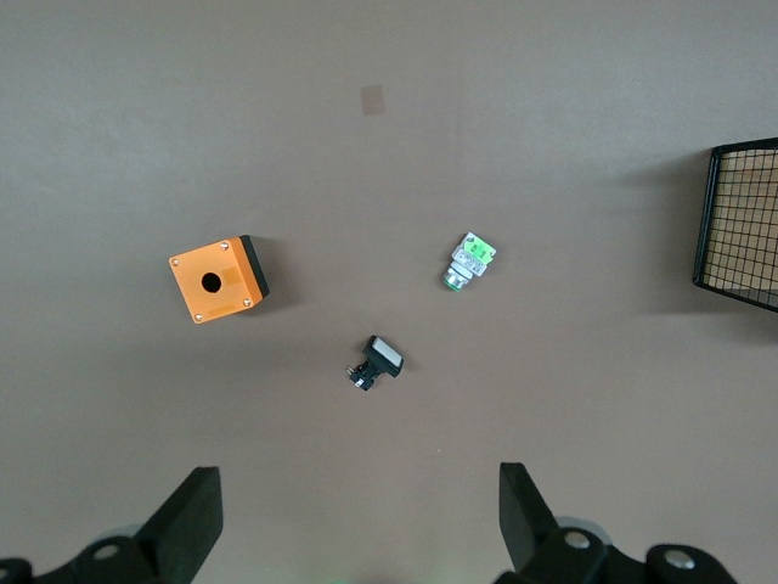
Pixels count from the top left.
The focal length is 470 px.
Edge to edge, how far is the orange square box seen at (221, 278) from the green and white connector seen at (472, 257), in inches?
7.9 inches.
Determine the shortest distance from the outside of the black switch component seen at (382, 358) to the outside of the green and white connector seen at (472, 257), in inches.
3.9 inches.
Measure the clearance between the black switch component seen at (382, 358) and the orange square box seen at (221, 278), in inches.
5.0 inches.
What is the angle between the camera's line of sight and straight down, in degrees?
13°.
